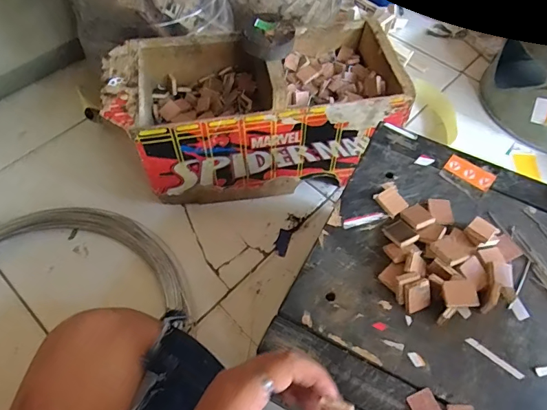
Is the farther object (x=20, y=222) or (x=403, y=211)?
(x=20, y=222)

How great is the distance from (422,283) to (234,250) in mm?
315

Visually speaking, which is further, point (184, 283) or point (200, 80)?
point (200, 80)

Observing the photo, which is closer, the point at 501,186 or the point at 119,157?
the point at 501,186

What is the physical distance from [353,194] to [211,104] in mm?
288

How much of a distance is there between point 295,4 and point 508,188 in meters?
0.479

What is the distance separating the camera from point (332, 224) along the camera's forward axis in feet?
1.258

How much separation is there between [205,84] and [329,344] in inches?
17.03

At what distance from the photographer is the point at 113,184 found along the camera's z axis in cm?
74.6

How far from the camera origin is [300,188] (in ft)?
2.153

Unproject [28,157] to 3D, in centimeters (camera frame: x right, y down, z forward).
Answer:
(-39.5, -7.7, 68.0)

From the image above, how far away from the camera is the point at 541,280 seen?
1.175ft

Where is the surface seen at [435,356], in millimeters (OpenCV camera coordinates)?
(125, 117, 324)

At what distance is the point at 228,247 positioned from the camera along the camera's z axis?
597 millimetres

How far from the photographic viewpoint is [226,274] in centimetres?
57.7

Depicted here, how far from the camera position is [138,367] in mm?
370

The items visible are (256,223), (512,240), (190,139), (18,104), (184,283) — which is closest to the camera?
(512,240)

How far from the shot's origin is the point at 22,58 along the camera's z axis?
2.348ft

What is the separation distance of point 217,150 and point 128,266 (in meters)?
0.209

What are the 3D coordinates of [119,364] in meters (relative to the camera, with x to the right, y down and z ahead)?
(-0.135, 0.139, 0.369)

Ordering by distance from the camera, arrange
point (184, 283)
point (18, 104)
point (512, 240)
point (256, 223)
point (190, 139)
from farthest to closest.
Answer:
1. point (18, 104)
2. point (256, 223)
3. point (184, 283)
4. point (190, 139)
5. point (512, 240)

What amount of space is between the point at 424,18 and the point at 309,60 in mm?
421

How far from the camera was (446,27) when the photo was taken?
87.9 centimetres
